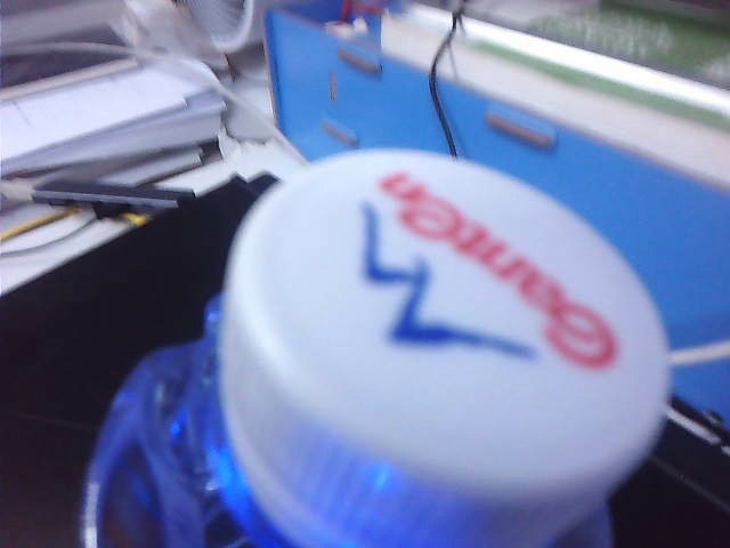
Q1. What depth would a depth sensor at the camera report for the surface at column 410, row 50?
1) 32 centimeters 2) 55 centimeters
A1. 1

Q2. what's the real distance the surface at column 246, row 194 to the surface at column 105, row 357
1) 23 centimeters 2) 15 centimeters
A2. 2

Q3. Please report the distance between the lens and the surface at column 105, row 357.
1) 18 centimeters 2) 26 centimeters 3) 39 centimeters
A3. 2

Q4. Report the depth value at the surface at column 161, row 258.
1) 32 centimeters 2) 17 centimeters
A4. 1

Q5. How far are the surface at column 116, row 104 and the surface at column 410, row 50 from each other?
1) 32 centimeters 2) 18 centimeters
A5. 1

Q6. Depth estimate for the surface at column 116, row 104, please.
1) 23 centimeters 2) 50 centimeters
A6. 2

